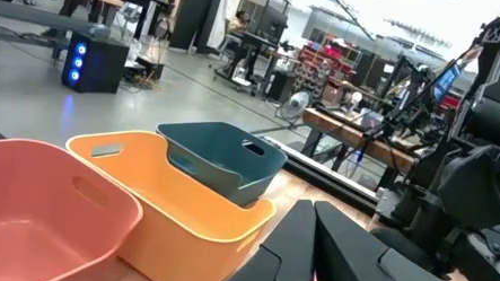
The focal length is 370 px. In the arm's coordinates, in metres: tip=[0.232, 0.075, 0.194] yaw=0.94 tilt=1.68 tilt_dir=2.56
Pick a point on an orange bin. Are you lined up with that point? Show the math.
Orange bin: at (190, 242)
Going straight down, the gripper lands: below the picture
Offset right in the picture ≈ -0.044 m
Offset up in the picture ≈ 0.176 m
Picture right, in the arm's axes = (cos(yaw), sin(yaw)) = (cos(0.94), sin(0.94)) = (0.590, 0.808)
Picture up, in the arm's axes = (-sin(yaw), cos(yaw)) = (-0.808, 0.590)
Move = offset right · picture right + offset up · picture up = -0.044 · (0.590, 0.808) + 0.176 · (-0.808, 0.590) = (-0.168, 0.068) m
Goal = tip + move = (0.232, 0.075) + (-0.168, 0.068) = (0.064, 0.143) m
Distance to move = √((-0.168)² + 0.068²) = 0.181 m
Lined up (within 0.02 m)? 0.181 ≥ 0.02, so no
